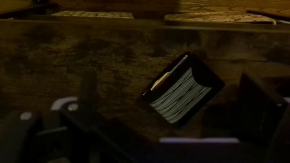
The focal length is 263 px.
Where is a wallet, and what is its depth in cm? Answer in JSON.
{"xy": [184, 91], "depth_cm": 43.4}
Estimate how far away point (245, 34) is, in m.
0.44
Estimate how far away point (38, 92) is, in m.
0.47
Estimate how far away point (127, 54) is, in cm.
44.8
